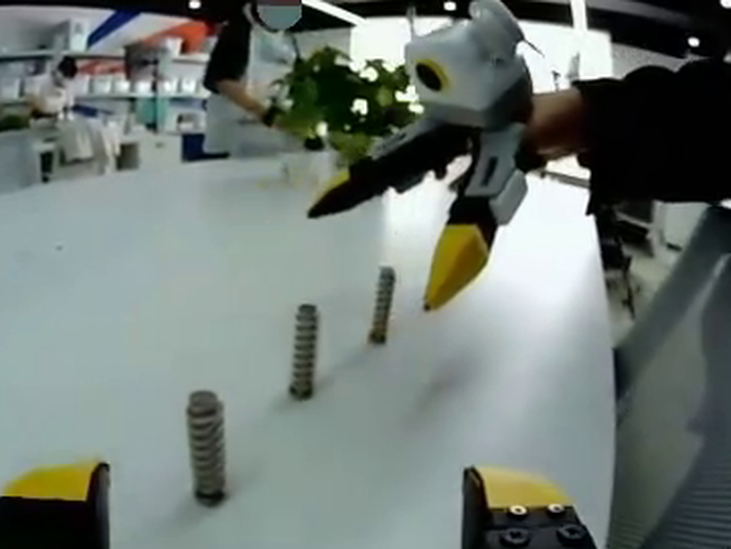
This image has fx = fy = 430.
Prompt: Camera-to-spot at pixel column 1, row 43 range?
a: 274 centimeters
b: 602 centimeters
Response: a: 274 centimeters

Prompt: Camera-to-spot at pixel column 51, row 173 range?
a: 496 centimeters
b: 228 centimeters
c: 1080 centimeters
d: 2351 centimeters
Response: b: 228 centimeters

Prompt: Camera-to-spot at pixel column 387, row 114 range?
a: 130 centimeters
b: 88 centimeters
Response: b: 88 centimeters

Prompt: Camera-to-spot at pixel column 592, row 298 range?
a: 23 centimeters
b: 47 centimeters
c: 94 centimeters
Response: b: 47 centimeters

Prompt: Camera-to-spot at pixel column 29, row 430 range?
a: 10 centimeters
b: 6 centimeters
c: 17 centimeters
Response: c: 17 centimeters

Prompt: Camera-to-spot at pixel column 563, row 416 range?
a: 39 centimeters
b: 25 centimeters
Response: b: 25 centimeters

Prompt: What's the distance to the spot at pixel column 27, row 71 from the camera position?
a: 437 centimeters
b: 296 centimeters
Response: b: 296 centimeters

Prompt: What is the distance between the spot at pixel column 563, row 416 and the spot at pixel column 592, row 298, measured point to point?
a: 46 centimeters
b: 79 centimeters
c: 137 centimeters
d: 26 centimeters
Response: d: 26 centimeters

